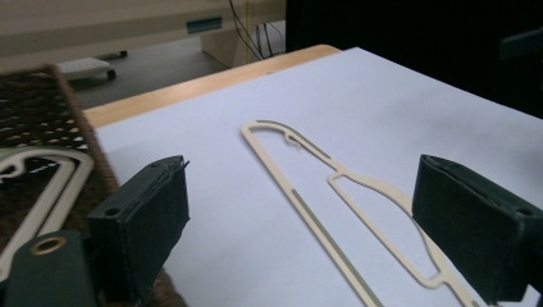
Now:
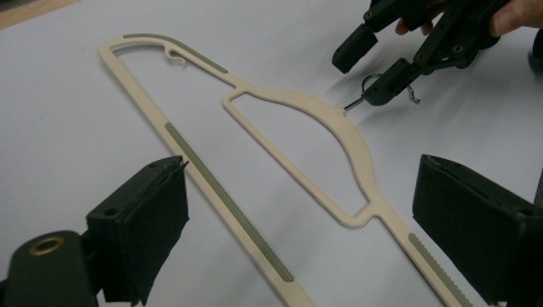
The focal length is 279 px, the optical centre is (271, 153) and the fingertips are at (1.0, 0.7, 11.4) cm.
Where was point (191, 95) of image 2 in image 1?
[305, 171]
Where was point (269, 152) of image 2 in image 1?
[364, 222]
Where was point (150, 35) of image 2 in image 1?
[275, 122]
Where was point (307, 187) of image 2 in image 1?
[394, 252]
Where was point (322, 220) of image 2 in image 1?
[405, 278]
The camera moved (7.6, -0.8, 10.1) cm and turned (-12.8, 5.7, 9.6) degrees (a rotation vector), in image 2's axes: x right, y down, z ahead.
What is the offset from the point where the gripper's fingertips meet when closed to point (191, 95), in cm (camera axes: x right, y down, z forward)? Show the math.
Same point in image 1: (305, 171)
Lens distortion: small
Corrected for the turn = (305, 171) rotated by (12.8, -5.7, -9.6) degrees = (275, 105)
Disparity in x = 275 - 191 = 84 px
Pixels from centre = 275 - 271 = 4 px
Depth = (focal length · move right - pixels from centre · move ahead) / disparity = (279 · 7.6 - 4 · 10.1) / 84 = (2120.4 - 40.4) / 84 = 2080 / 84 = 24.8 cm
Right of the camera = (x - centre x) · depth / focal length = (191 - 271) · 24.8 / 279 = -7.1 cm
Down from the camera = (y - centre y) · depth / focal length = (95 - 153) · 24.8 / 279 = -5.2 cm
Offset = (right, down, depth) - fingertips = (-7.1, -5.2, 24.8) - (1.0, 0.7, 11.4) = (-8.1, -5.9, 13.4) cm
Between the fingers? no
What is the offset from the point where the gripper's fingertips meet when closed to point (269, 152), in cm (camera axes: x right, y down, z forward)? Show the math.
Same point in image 1: (364, 222)
Lens distortion: small
Corrected for the turn = (364, 222) rotated by (12.8, -5.7, -9.6) degrees = (337, 144)
Disparity in x = 337 - 269 = 68 px
Pixels from centre = 337 - 271 = 66 px
Depth = (focal length · move right - pixels from centre · move ahead) / disparity = (279 · 7.6 - 66 · 10.1) / 68 = (2120.4 - 666.6) / 68 = 1453.8 / 68 = 21.4 cm
Right of the camera = (x - centre x) · depth / focal length = (269 - 271) · 21.4 / 279 = -0.2 cm
Down from the camera = (y - centre y) · depth / focal length = (152 - 153) · 21.4 / 279 = -0.1 cm
Offset = (right, down, depth) - fingertips = (-0.2, -0.1, 21.4) - (1.0, 0.7, 11.4) = (-1.2, -0.8, 10.0) cm
Between the fingers? no
